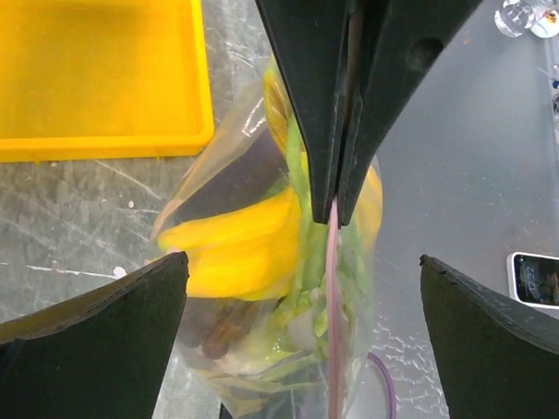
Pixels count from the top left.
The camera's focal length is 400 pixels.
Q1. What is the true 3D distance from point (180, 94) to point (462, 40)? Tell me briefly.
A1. Somewhere around 489 millimetres.

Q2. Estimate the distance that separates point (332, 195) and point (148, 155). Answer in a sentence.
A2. The distance is about 388 millimetres.

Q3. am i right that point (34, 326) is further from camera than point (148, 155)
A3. No

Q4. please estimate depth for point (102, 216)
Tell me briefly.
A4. Depth: 466 millimetres.

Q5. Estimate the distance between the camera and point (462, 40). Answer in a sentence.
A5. It's 668 millimetres away.

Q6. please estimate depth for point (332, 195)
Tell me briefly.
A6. Close to 137 millimetres.

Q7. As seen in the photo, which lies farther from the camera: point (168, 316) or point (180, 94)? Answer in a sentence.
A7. That would be point (180, 94).

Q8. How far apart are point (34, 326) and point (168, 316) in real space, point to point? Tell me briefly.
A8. Roughly 52 millimetres.

